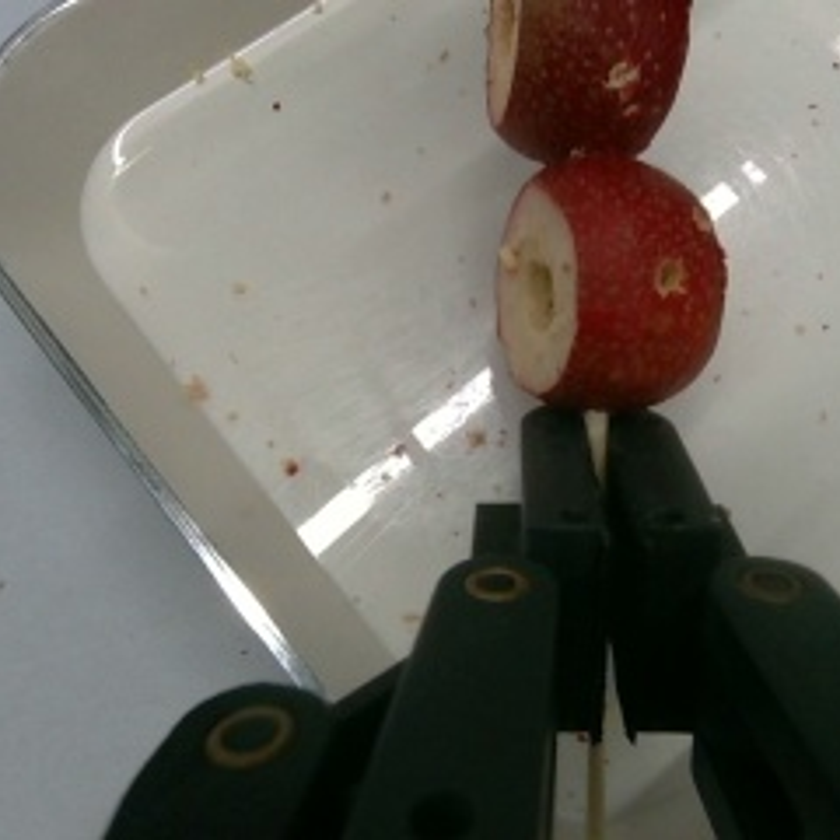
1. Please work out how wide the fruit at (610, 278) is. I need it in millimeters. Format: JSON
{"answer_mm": 28}
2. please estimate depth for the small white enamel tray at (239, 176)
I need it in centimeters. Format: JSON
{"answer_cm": 12.2}
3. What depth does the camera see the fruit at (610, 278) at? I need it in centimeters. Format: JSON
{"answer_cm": 7.8}
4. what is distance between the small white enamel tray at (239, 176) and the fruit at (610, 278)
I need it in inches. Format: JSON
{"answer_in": 2.9}
